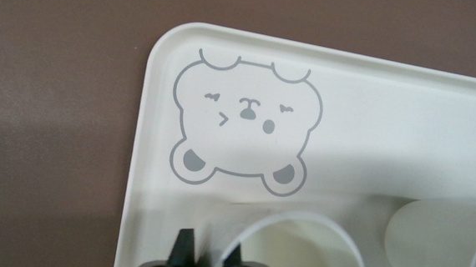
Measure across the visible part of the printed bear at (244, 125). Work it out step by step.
Physical size ≈ 8.9 cm
Edges: (181, 114), (308, 136)
Apparent size = √((308 − 181)² + (136 − 114)²) = 129 px
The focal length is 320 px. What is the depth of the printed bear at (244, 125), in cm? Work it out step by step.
Depth = focal length × physical size / apparent size = 320 × 8.9 / 129 = 22.1 cm
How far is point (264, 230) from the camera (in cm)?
20.9
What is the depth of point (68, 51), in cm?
21.1
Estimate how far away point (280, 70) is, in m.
0.22
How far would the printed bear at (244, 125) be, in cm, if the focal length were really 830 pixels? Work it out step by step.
Depth = focal length × physical size / apparent size = 830 × 8.9 / 129 = 57.3 cm
